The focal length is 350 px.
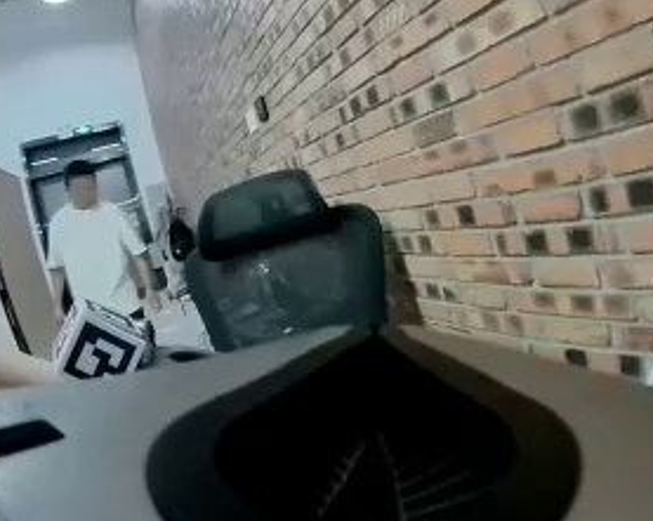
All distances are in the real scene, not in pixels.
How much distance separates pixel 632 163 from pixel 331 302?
0.674m

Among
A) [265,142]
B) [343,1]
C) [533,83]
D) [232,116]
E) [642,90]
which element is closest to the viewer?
[642,90]

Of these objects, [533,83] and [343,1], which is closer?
[533,83]

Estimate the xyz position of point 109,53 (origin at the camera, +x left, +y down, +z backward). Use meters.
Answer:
(3.608, -3.024, -4.645)

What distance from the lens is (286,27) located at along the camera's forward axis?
90.0cm

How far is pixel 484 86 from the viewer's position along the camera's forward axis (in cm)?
47.6

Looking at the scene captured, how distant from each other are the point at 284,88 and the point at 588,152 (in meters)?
0.927

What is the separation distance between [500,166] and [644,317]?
1.068 feet

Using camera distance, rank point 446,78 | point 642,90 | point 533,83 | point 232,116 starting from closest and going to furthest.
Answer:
point 642,90 → point 533,83 → point 446,78 → point 232,116

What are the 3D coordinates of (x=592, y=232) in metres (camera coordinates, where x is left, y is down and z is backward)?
(-0.383, -0.019, -0.438)

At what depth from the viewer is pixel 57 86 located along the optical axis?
4.487 m

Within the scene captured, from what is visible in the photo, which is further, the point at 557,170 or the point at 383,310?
the point at 383,310

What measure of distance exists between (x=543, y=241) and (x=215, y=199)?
72.4cm

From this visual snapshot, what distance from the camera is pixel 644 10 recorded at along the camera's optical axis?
9.35 inches

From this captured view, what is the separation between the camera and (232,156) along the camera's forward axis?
182.2 centimetres

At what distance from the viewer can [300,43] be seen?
87.2 centimetres

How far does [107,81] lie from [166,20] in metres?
3.287

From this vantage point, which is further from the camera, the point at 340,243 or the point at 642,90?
the point at 340,243

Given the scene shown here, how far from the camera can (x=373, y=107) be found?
0.728 metres

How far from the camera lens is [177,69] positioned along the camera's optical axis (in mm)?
2459

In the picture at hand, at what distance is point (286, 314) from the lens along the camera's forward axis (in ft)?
2.962

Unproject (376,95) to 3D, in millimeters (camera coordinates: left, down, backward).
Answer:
(-103, -353, -702)

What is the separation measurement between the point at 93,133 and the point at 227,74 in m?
4.857
